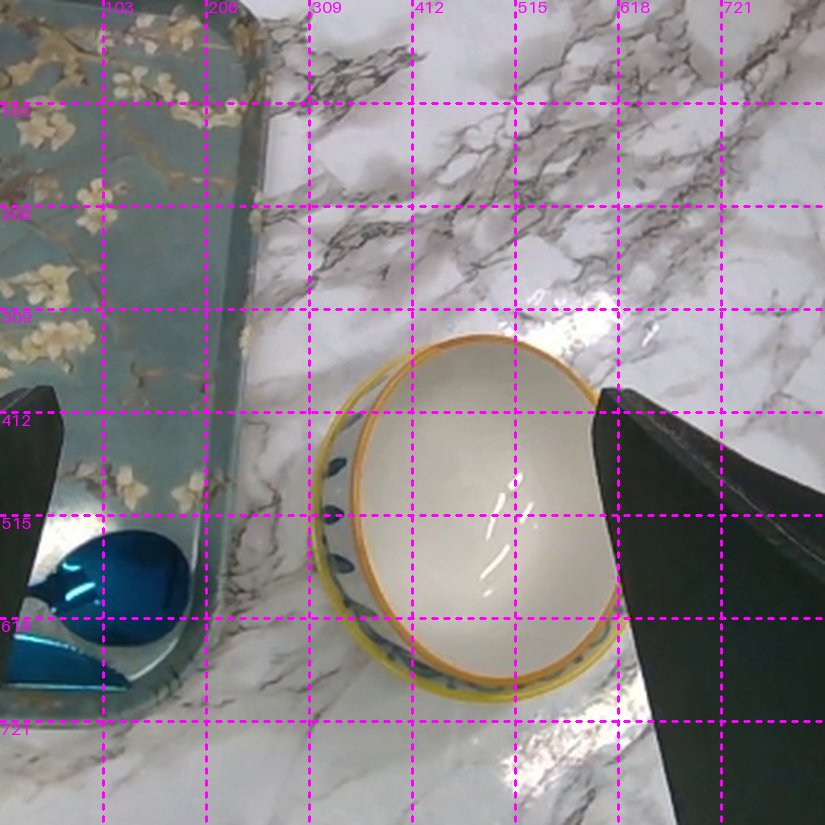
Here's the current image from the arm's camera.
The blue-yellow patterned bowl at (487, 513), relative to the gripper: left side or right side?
Right
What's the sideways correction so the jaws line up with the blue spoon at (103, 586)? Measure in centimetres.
8.3 cm left
